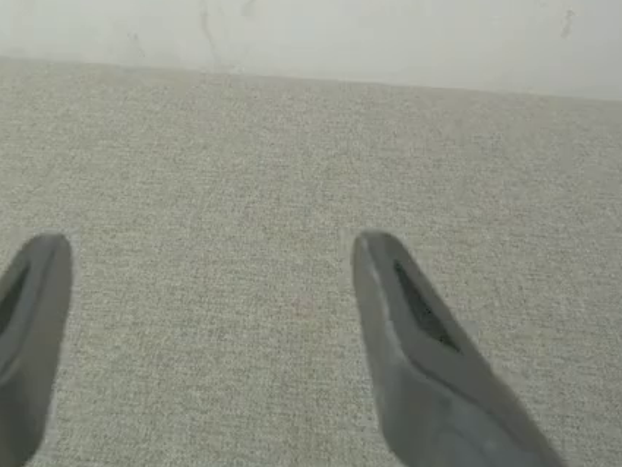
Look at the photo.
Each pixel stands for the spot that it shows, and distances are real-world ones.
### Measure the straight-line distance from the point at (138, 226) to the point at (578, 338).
roughly 16.9 cm

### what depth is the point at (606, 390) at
roughly 23.7 cm

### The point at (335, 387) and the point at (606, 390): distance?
roughly 8.6 cm

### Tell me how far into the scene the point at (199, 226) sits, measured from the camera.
roughly 29.0 cm

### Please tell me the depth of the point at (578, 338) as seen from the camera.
roughly 25.3 cm

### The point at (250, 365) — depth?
roughly 23.4 cm

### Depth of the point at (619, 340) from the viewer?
roughly 25.4 cm

